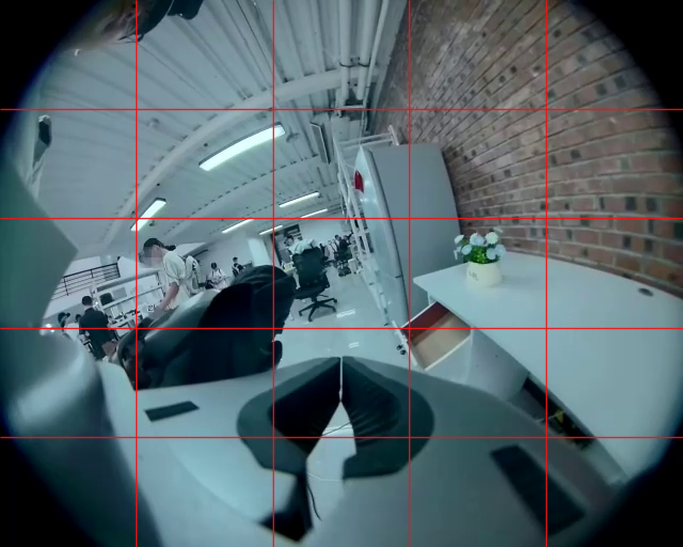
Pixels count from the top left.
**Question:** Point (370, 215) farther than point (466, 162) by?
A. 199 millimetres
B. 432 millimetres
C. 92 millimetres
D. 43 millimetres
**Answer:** B

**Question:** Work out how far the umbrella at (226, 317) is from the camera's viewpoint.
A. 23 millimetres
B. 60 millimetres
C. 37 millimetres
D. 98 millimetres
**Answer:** D

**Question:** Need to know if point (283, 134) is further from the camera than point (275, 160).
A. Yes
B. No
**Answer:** B

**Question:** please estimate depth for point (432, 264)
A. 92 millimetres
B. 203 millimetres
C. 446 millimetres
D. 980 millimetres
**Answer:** D

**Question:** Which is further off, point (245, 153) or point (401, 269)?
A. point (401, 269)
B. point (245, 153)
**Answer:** B

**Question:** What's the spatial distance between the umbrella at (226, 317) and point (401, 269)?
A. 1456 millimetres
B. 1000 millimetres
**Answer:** B

